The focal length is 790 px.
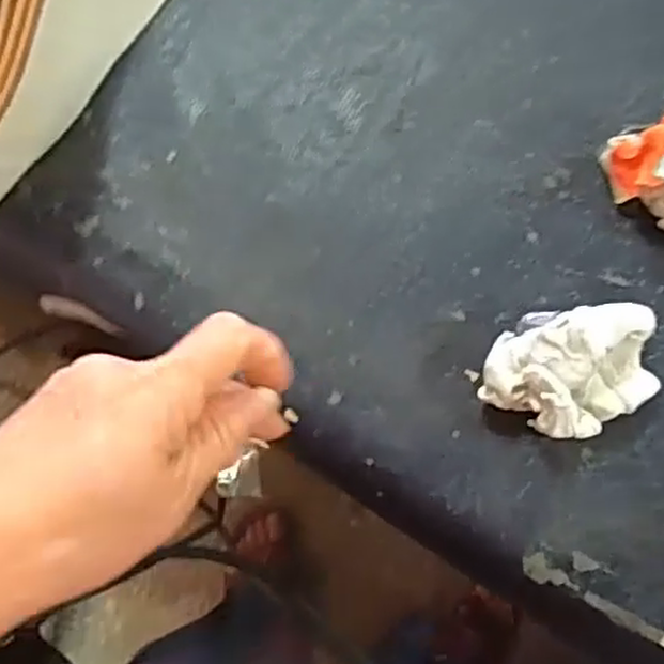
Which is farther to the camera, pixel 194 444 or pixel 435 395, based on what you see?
pixel 435 395

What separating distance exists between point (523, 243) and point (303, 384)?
110 mm

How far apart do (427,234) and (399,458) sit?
0.10 meters

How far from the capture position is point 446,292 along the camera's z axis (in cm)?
33.2

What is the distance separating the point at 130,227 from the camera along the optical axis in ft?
1.13

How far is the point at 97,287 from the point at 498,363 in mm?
169

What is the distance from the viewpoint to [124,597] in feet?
3.48

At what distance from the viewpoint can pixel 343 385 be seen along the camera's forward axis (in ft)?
1.09

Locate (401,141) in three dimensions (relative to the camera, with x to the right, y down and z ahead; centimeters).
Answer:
(3.1, -8.2, 34.2)

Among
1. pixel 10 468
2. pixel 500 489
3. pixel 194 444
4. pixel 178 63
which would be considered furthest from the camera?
pixel 178 63

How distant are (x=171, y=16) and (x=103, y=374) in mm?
183

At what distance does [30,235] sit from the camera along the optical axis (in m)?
0.35

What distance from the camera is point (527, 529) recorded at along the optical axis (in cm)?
31.6

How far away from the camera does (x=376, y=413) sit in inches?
12.94

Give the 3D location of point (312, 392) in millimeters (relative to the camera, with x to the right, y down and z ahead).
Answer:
(-7, 25, 331)

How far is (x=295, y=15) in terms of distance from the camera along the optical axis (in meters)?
0.35

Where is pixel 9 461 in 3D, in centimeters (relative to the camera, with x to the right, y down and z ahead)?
(-8.9, 3.7, 24.1)

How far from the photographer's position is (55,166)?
1.162ft

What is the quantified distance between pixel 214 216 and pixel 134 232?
0.107 feet

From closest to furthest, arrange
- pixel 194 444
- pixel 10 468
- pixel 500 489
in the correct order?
pixel 10 468 < pixel 194 444 < pixel 500 489

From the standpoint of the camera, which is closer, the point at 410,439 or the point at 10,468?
the point at 10,468

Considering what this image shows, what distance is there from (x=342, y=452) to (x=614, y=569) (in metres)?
0.12

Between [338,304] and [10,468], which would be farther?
[338,304]
